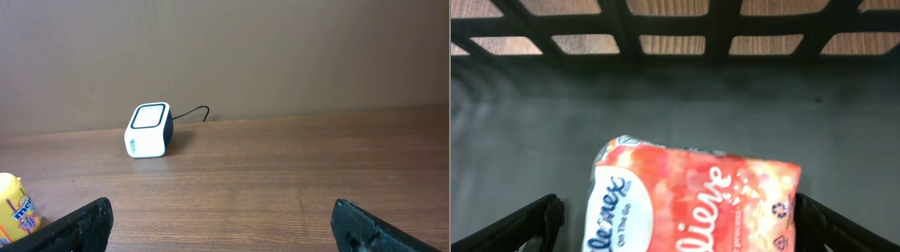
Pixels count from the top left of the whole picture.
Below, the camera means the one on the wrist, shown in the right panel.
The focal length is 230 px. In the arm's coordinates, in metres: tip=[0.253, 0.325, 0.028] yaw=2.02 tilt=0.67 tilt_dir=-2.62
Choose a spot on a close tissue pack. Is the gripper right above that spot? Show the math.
Close tissue pack: pixel (690, 203)
Spot straight below the gripper: (673, 206)
Gap right in the image ≈ 0.006 m
Gap up in the image ≈ 0.004 m
Image right, in the arm's axes = (cos(yaw), sin(yaw)) = (cos(2.02), sin(2.02)) = (-0.434, 0.901)
Image up, in the arm's axes = (-sin(yaw), cos(yaw)) = (-0.901, -0.434)
Move = gap right × image right + gap up × image up = 0.006 × (-0.434, 0.901) + 0.004 × (-0.901, -0.434) = (-0.006, 0.004) m
New position = tip + move = (0.253, 0.325) + (-0.006, 0.004) = (0.247, 0.329) m
Length of the move = √((-0.006)² + 0.004²) = 0.007 m
Lined up (within 0.02 m)? 0.007 < 0.02, so yes
